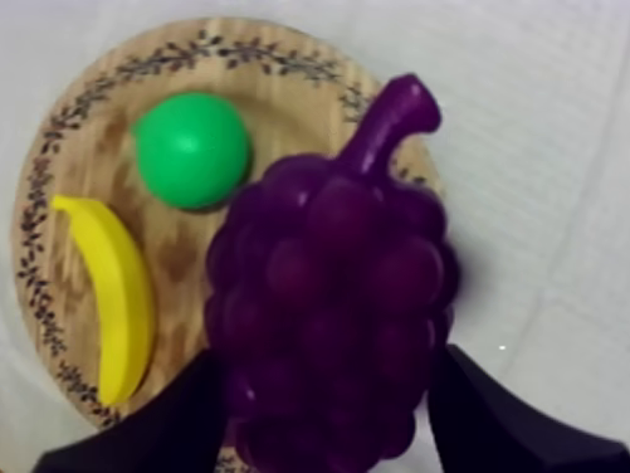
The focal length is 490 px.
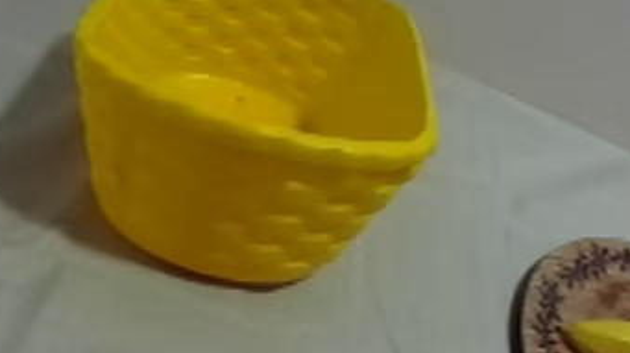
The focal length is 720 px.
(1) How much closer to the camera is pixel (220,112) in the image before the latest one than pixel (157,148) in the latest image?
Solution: 4.7 cm.
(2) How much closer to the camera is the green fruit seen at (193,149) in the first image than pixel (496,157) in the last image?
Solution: 35.1 cm.
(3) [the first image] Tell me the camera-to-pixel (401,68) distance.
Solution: About 29.6 cm.
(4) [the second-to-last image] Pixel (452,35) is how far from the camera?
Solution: About 28.9 cm.
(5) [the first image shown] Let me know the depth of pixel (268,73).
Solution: About 30.7 cm.
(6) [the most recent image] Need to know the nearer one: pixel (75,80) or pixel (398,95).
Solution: Pixel (398,95).
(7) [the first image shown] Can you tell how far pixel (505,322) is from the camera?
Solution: About 29.5 cm.
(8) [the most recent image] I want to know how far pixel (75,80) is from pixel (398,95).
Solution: About 23.3 cm.
